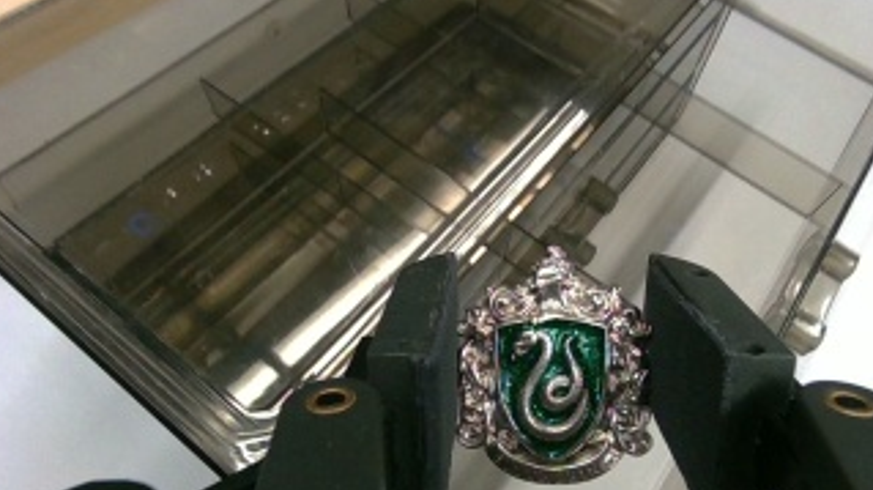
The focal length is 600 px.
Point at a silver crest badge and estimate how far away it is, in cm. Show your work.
Position in the image: (554, 414)
Edge pixels: (461, 365), (641, 365)
Size in the image = 641 − 461 = 180 px
Physical size ≈ 2.6 cm
Depth = focal length × physical size / size in the image = 600 × 2.6 / 180 = 8.7 cm
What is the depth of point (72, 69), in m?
0.275
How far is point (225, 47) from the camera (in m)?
0.220
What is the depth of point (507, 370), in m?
0.085
